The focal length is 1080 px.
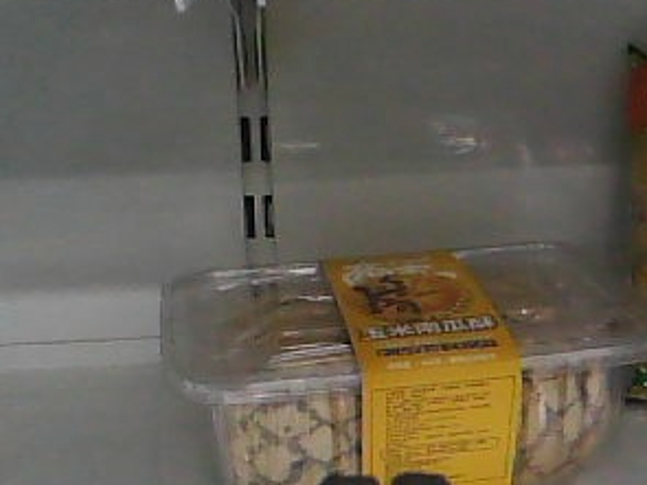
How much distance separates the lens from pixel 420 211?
68.0 cm

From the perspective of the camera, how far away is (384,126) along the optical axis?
2.164 feet

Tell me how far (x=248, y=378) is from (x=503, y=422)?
122mm

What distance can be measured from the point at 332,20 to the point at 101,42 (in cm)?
13.3

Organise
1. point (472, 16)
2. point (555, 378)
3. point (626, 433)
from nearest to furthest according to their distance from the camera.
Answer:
point (555, 378), point (626, 433), point (472, 16)

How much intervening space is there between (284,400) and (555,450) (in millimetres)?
137

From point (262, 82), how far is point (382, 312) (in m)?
0.185

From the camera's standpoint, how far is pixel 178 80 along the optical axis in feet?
2.117

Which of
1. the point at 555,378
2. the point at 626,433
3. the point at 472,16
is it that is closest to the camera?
the point at 555,378

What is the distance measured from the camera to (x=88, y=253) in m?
0.680

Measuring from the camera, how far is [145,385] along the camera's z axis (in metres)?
0.668

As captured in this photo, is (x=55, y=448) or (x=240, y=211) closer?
(x=55, y=448)

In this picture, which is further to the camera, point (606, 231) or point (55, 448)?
point (606, 231)

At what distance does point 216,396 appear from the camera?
0.470 meters

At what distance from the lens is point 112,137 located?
0.656m

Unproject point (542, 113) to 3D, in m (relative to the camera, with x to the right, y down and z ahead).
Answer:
(0.135, -0.080, 0.662)

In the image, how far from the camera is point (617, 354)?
0.498m

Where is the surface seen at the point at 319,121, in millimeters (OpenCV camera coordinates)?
(-2, -73, 657)

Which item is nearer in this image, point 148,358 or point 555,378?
point 555,378

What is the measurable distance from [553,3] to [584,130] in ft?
0.267

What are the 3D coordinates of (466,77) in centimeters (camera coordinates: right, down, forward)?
(8.6, -9.9, 65.1)

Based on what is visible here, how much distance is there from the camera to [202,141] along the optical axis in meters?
0.658

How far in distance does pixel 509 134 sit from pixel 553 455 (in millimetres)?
225
